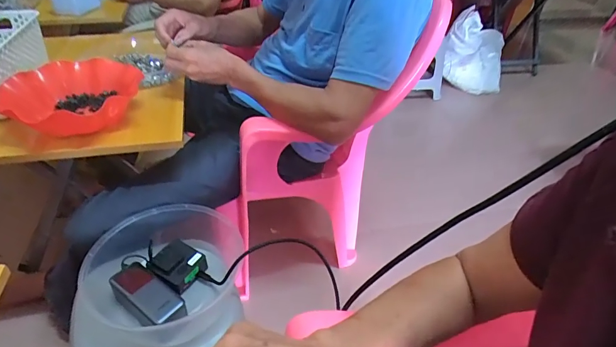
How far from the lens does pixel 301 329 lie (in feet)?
1.24

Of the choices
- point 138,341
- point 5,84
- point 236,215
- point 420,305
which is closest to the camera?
point 420,305

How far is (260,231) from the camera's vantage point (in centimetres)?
110.2

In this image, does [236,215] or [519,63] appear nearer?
[236,215]

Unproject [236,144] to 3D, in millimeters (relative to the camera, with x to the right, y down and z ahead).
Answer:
(-141, -56, 734)

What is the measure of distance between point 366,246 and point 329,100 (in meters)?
0.77

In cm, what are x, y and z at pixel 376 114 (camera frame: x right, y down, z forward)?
(12.8, -11.0, 70.8)

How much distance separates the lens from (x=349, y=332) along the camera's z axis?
27.1cm

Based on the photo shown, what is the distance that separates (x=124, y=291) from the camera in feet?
1.89

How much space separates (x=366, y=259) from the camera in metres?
1.30

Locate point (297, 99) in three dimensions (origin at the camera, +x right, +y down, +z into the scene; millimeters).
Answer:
(-20, -129, 648)

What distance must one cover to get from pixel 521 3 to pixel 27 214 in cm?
281.7

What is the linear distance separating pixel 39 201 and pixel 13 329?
402 mm

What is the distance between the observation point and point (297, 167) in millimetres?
847

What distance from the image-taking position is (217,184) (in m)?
0.72

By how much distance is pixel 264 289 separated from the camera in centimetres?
99.9

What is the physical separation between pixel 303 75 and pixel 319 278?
0.56 m

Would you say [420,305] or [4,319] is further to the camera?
[4,319]

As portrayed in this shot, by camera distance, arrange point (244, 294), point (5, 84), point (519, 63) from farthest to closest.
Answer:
point (519, 63)
point (244, 294)
point (5, 84)

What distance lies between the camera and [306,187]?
866 mm

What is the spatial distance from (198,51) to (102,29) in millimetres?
818

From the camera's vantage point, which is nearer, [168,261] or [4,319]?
[168,261]

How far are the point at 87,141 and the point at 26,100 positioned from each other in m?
0.13
